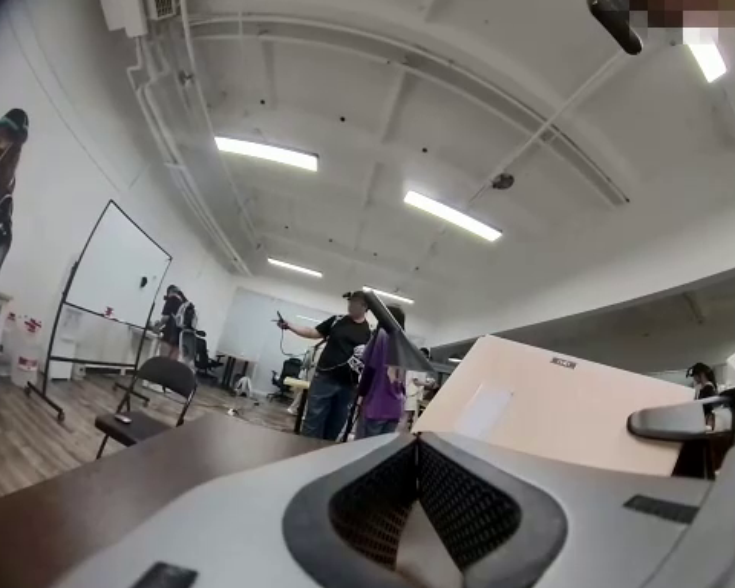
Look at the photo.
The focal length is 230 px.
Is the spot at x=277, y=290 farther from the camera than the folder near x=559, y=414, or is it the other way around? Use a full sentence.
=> Of the spot at x=277, y=290 and the folder near x=559, y=414, the more distant from the viewpoint is the spot at x=277, y=290.
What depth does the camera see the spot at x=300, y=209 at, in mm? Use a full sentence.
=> From where the picture was taken, the spot at x=300, y=209 is about 4453 mm away.
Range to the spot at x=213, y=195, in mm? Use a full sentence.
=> Relative to the camera, the spot at x=213, y=195 sits at a depth of 3775 mm.
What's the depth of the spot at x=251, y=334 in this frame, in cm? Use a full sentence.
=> The spot at x=251, y=334 lies at roughly 527.7 cm from the camera.
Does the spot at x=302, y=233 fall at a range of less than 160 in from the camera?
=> no
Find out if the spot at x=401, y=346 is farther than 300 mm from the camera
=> yes
